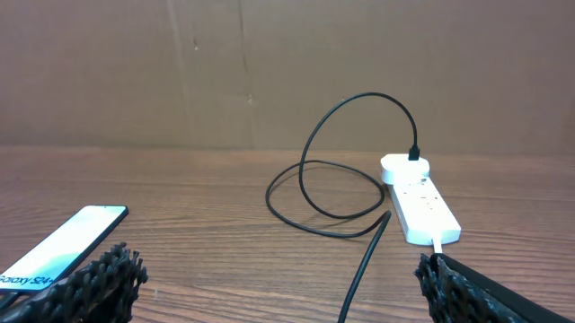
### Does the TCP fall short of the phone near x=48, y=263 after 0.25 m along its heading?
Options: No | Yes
No

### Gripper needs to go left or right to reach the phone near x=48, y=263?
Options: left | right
left

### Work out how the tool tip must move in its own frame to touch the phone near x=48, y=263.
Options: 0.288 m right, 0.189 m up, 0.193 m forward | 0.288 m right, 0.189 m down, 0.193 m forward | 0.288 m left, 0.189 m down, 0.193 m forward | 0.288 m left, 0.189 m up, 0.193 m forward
0.288 m left, 0.189 m down, 0.193 m forward

